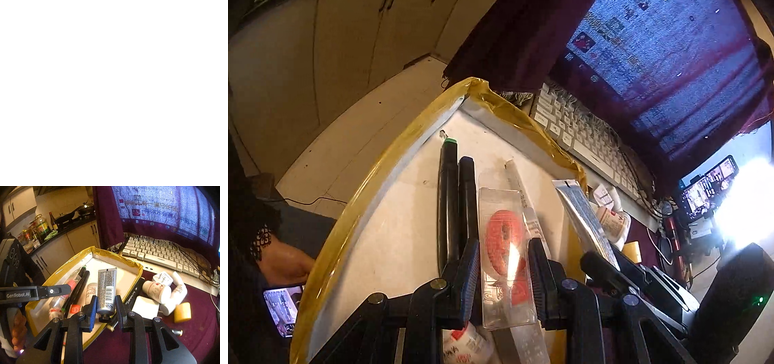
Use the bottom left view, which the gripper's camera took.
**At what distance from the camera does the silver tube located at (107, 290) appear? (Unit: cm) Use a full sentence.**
Looking through the camera, the silver tube located at (107, 290) is about 12.1 centimetres away.

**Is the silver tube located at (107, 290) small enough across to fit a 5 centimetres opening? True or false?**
true

